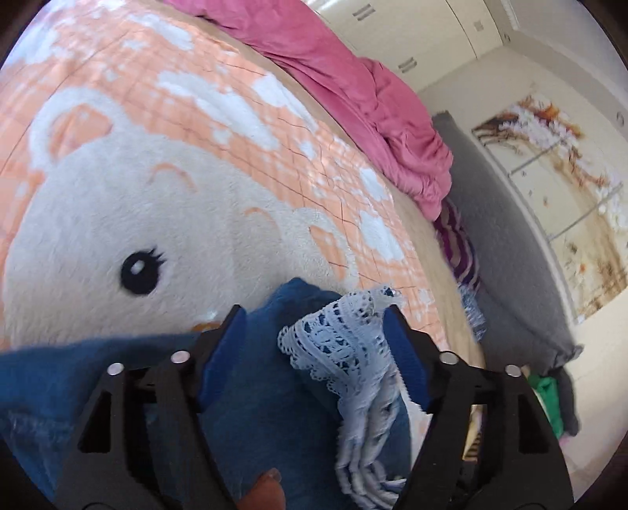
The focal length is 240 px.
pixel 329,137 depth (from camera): 435 mm
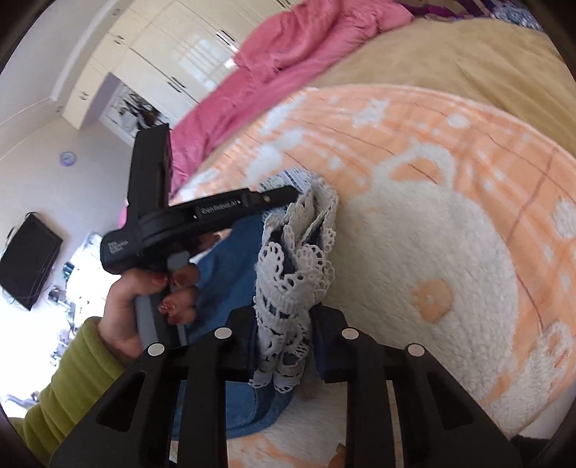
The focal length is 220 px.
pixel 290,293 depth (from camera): 78 mm
